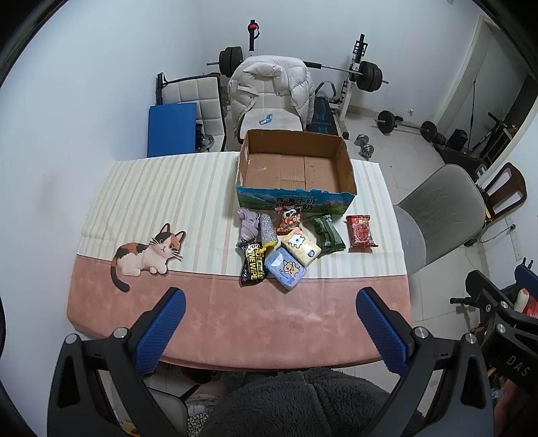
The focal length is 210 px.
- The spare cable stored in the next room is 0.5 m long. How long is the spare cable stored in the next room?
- 0.5 m long
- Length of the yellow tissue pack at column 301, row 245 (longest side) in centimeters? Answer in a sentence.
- The length of the yellow tissue pack at column 301, row 245 is about 9.1 cm.
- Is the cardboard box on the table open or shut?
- The cardboard box is open at the top.
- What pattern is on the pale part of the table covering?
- It has a pattern of stripes.
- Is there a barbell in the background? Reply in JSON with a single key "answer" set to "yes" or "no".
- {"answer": "yes"}
